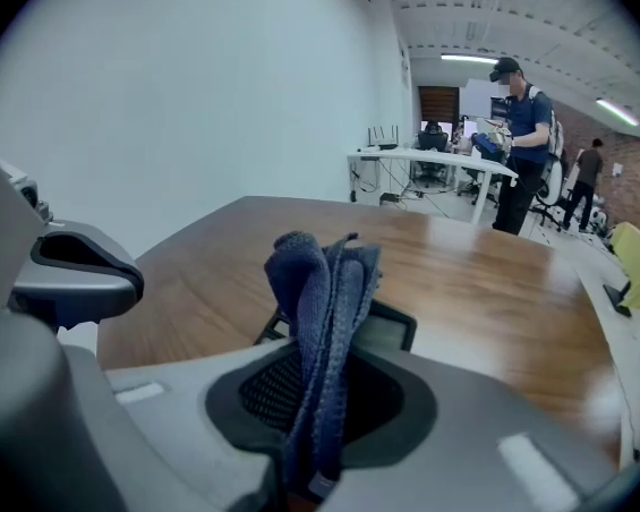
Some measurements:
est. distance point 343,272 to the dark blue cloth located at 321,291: 2 cm
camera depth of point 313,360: 8 cm
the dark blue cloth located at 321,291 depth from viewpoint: 11 cm
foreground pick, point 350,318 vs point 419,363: point 419,363
